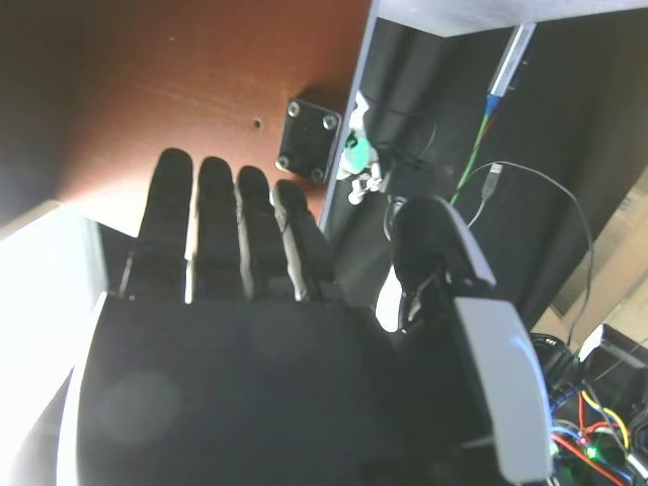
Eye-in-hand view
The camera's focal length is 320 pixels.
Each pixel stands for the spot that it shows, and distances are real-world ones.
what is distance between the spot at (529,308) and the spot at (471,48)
A straight line from the spot at (529,308) to the spot at (471,48) would be 979 millimeters long.
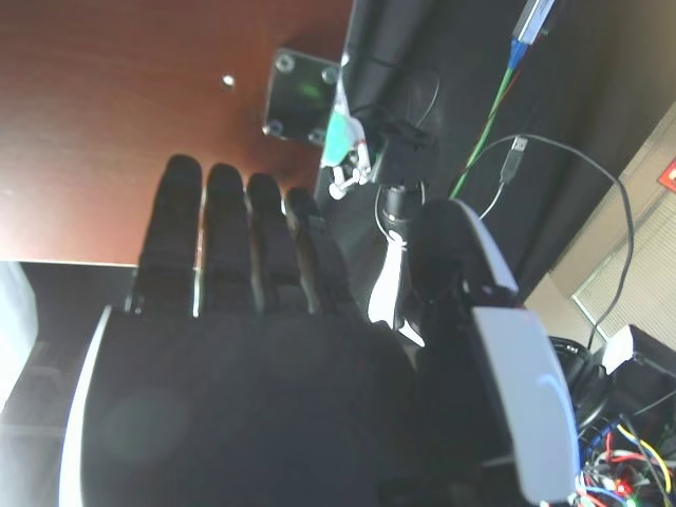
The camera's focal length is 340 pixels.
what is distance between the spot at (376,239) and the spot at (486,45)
A straight line from the spot at (376,239) to the spot at (486,45) would be 537 millimeters long.
